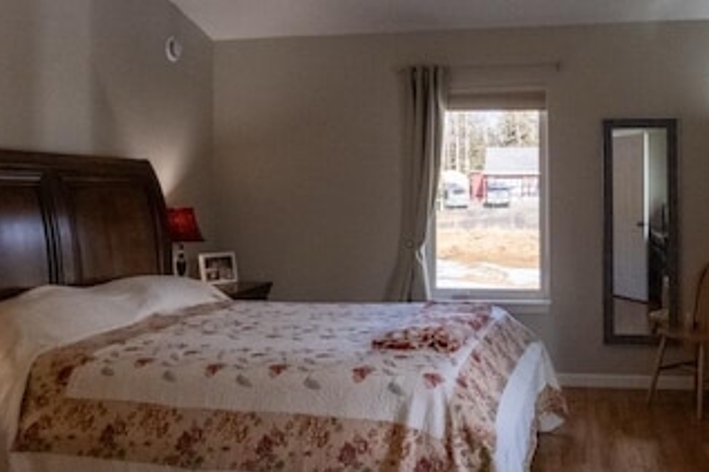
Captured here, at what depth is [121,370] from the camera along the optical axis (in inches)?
102

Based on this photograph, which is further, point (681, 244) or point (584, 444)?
point (681, 244)

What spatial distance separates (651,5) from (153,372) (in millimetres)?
3462

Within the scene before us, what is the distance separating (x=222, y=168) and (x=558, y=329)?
8.87 feet

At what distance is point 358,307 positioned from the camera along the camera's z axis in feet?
11.5

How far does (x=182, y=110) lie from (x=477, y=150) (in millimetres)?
2033

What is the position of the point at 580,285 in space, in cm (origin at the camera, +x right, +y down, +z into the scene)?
(155, 34, 430)

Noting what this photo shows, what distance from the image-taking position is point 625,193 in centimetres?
415

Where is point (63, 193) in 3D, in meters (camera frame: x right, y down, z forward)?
(-1.41, -0.23, 3.65)

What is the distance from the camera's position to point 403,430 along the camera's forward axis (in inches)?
84.7

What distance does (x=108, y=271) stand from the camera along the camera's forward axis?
3842 mm

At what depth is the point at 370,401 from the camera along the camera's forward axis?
2232 mm

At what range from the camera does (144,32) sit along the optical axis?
4.34 meters

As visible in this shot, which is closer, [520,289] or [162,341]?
[162,341]

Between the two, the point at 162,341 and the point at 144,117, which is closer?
the point at 162,341

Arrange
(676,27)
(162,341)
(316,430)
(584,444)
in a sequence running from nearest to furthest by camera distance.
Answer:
(316,430), (162,341), (584,444), (676,27)

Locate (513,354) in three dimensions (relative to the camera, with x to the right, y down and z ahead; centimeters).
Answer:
(74, 55, 298)

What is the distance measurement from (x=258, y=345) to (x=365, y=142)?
2.31m

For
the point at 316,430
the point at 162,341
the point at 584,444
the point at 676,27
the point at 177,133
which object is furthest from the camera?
the point at 177,133

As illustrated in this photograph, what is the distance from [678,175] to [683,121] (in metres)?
0.36

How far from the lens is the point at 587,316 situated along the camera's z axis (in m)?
4.29

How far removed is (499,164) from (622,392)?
5.77 ft

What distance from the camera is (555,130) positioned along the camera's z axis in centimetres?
426
